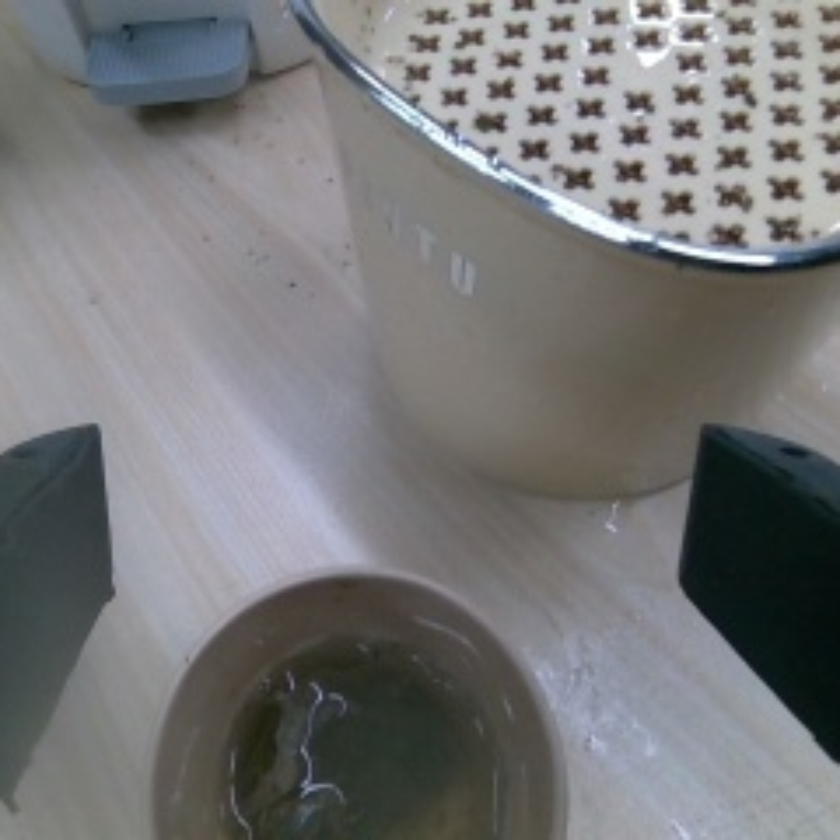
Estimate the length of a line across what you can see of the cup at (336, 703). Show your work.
Real size ≈ 6.9 cm
Endpoints: (169, 703), (540, 703)
Size in pixels = 540 - 169 = 371 px
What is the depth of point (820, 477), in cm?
8.0
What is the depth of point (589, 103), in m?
0.176
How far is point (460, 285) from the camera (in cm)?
16.7
